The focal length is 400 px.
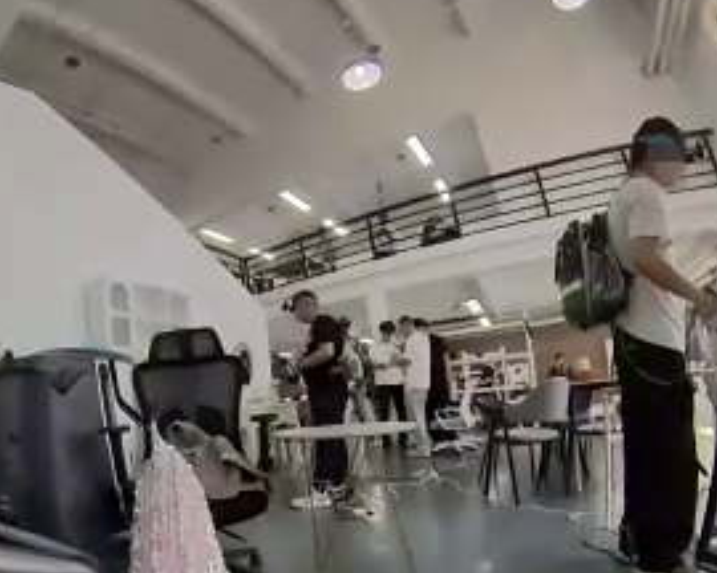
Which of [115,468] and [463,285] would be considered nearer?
[115,468]

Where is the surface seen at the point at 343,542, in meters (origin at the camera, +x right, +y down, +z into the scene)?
(0.009, 1.273, 1.822)

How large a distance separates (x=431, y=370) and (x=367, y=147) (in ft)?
11.99

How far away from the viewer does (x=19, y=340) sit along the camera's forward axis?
203.3 centimetres

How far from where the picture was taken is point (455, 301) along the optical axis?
6263mm

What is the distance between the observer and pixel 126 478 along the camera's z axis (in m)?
1.21

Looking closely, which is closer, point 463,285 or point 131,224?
point 131,224

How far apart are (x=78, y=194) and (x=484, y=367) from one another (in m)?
5.19

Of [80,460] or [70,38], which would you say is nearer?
[80,460]

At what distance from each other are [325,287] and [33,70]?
526.7cm

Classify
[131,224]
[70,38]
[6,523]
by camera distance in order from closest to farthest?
[6,523] → [131,224] → [70,38]

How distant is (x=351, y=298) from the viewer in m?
6.25

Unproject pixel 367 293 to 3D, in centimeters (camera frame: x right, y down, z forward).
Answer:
(13.8, 9.5, 616.8)

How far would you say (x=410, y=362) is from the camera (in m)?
4.62

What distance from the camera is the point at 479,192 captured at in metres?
6.46

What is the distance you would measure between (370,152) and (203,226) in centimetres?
335.3

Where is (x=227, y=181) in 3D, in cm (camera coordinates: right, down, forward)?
(-229.3, -202.3, 732.0)

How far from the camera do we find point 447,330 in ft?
19.93

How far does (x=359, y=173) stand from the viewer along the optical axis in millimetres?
6931

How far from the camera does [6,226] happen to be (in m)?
2.16

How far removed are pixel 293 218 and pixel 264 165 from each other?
107.5 cm

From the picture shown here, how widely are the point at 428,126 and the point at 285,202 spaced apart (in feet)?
8.63

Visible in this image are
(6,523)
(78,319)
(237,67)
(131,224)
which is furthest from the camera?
(237,67)
